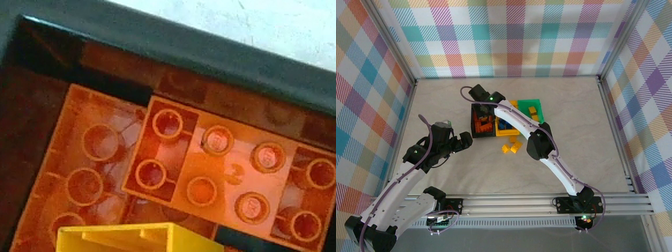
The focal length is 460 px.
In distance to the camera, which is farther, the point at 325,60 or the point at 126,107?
the point at 325,60

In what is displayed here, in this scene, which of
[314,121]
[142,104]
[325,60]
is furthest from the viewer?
[325,60]

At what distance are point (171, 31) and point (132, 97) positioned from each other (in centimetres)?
5.5

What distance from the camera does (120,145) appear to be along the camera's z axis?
0.153 meters

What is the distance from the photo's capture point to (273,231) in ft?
0.463

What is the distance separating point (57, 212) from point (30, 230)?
11mm

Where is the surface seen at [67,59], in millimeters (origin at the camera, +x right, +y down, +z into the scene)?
(-30, -20, 134)

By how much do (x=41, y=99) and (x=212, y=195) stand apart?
5.9cm

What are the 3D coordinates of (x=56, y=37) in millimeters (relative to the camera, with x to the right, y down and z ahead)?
(-27, -21, 111)

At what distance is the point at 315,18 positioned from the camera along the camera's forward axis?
0.598ft

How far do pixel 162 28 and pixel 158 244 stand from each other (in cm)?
5.3

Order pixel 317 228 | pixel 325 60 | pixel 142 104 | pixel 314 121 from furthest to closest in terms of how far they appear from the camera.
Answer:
pixel 325 60 → pixel 142 104 → pixel 317 228 → pixel 314 121

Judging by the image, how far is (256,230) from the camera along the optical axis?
0.137 meters

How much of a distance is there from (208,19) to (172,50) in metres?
0.086

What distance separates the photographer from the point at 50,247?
0.149 metres

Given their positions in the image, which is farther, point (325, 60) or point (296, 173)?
point (325, 60)

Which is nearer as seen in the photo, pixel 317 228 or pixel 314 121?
pixel 314 121

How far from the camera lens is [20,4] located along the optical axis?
0.104m

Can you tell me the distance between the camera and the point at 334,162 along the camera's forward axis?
14.0 cm

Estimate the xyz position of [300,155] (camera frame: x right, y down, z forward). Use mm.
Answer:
(42, 9, 143)

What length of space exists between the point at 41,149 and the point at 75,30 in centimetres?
5.7

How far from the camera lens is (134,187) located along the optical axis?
0.469 ft

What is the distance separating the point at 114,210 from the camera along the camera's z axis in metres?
0.151
